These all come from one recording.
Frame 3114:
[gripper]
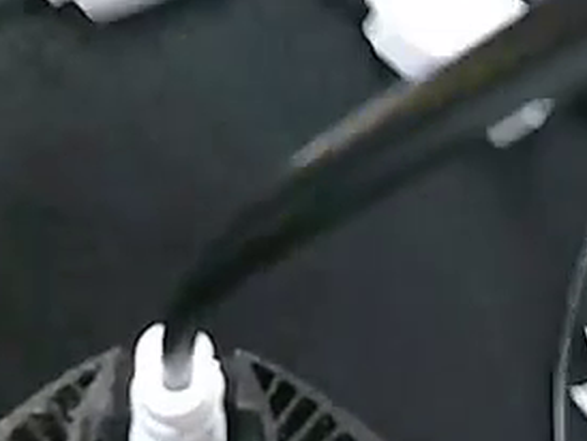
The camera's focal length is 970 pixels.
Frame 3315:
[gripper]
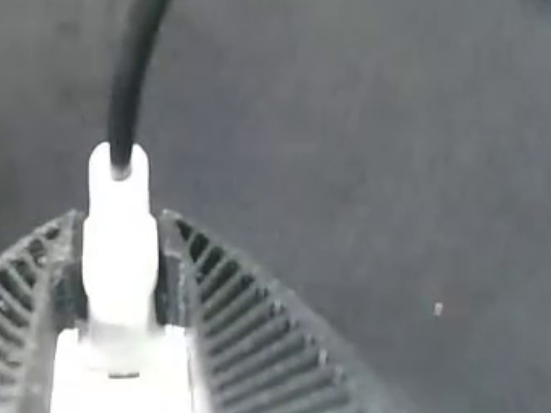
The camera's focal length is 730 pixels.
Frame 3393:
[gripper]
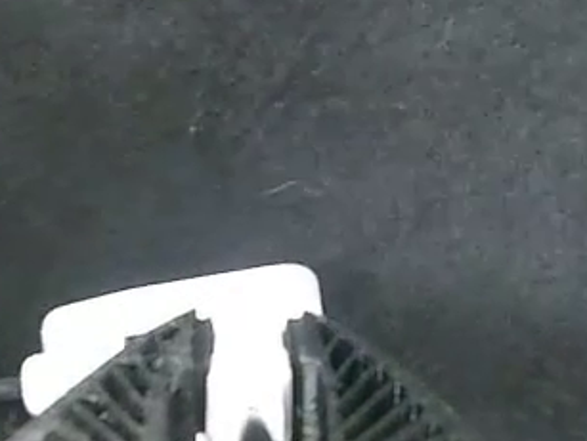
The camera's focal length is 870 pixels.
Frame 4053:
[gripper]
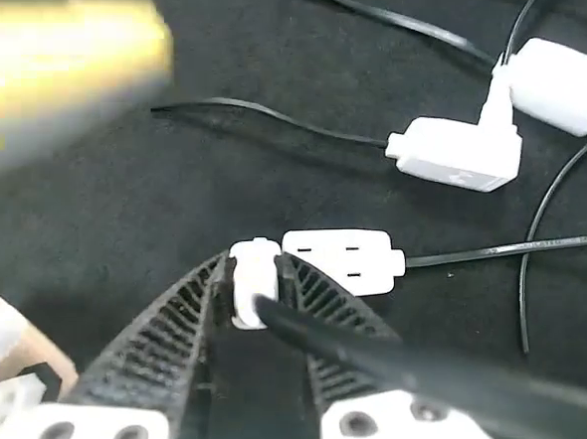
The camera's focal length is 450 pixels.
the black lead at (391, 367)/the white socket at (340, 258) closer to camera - The black lead
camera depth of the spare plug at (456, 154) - 0.201 meters
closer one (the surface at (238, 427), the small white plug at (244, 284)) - The small white plug at (244, 284)
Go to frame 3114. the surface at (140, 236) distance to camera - 0.240 meters
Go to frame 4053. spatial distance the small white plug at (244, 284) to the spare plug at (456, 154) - 0.124 meters
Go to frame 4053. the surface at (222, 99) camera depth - 0.241 meters
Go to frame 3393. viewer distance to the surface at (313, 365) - 0.120 meters
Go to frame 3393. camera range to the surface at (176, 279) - 0.170 meters
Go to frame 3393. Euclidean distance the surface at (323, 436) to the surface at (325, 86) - 0.081 meters
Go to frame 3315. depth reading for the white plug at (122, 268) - 0.120 meters
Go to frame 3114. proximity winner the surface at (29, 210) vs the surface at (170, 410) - The surface at (170, 410)
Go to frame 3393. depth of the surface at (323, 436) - 0.106 meters
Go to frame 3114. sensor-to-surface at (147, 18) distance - 0.258 meters
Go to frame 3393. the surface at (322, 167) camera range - 0.167 meters
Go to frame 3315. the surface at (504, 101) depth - 0.194 meters
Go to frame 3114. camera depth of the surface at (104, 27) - 0.254 meters
